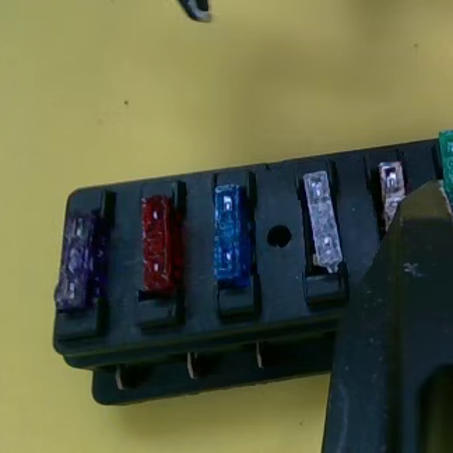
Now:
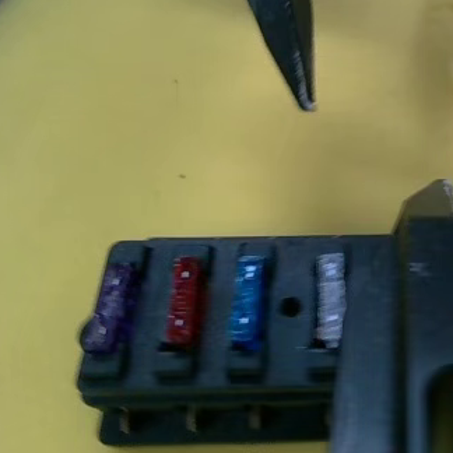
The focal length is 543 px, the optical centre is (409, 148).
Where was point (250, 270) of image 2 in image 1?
moved
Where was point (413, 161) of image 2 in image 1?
[376, 72]
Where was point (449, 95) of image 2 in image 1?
out of view
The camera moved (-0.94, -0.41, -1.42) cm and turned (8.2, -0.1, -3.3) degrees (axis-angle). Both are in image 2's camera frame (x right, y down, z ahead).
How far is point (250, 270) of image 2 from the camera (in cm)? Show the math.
In image 1: it moved, so can't triangulate
Depth by eye ≈ 11.8 cm
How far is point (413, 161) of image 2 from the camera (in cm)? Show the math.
In image 1: (376, 72)
Lens distortion: small
With the camera's turn undone = (376, 72) rotated by (-8.2, 0.1, 3.3) degrees = (379, 148)
Parallax in x = 379 - 413 = -34 px
Pixels from centre = 379 - 409 = -30 px
Depth = (focal length * move right - pixels from centre * move ahead) / parallax = (543 * (-0.94) - (-30) * (-1.42)) / (-34) = (-510.42 - 42.6) / (-34) = -553.02 / (-34) = 16.3 cm
